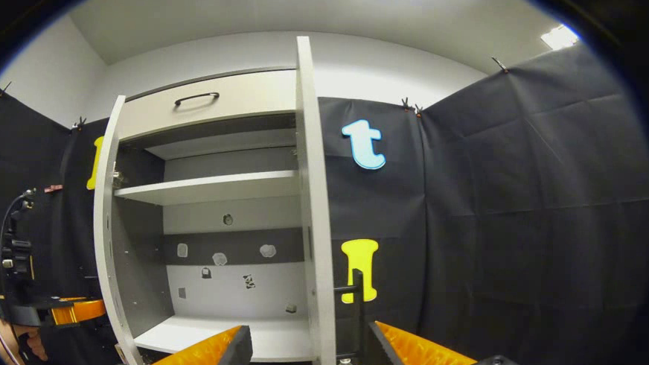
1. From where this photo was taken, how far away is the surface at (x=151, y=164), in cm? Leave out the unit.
58.3
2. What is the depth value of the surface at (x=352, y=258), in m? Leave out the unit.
0.843
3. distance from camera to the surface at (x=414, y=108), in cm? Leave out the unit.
116.3
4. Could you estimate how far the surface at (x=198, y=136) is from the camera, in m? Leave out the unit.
0.521
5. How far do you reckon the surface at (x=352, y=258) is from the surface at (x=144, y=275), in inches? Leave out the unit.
28.0
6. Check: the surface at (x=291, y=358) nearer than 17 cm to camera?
no
